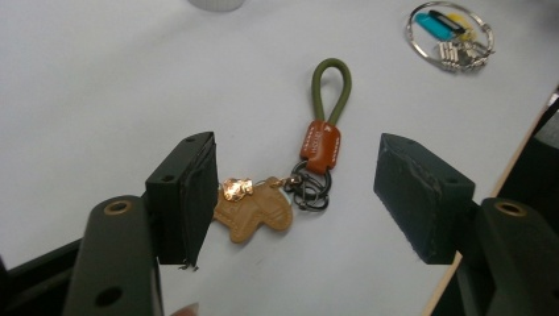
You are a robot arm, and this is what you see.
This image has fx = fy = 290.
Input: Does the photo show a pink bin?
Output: Nope.
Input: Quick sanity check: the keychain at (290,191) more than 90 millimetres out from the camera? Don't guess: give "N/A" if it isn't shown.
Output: Yep.
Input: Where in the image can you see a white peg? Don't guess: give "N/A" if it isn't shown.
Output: N/A
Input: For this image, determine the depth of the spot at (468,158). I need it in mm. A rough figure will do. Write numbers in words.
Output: Two hundred thirty-three millimetres.
